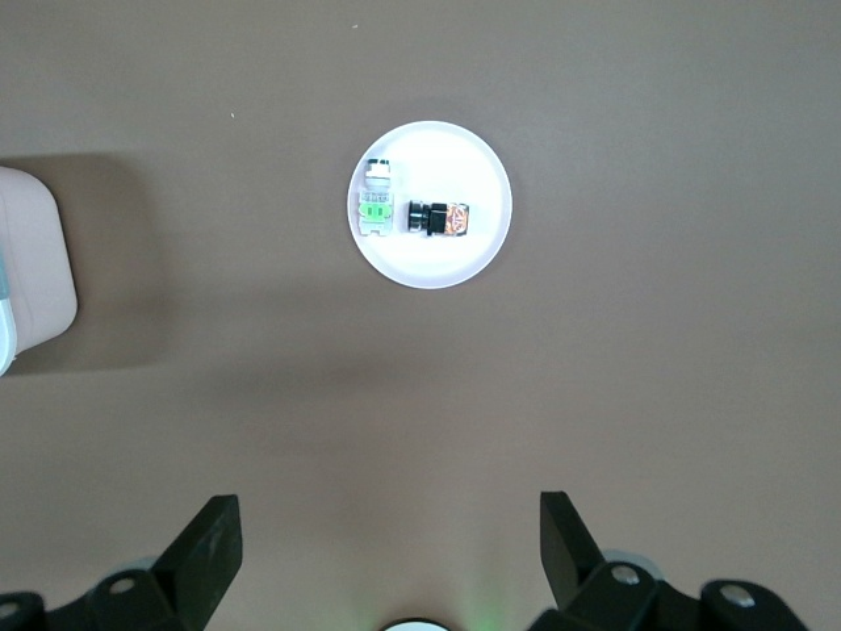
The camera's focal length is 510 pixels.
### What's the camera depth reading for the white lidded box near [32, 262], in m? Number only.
0.523

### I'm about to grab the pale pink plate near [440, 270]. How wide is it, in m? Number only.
0.185

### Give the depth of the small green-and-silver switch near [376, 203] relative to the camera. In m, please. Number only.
0.558

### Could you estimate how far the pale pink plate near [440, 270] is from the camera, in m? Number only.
0.595

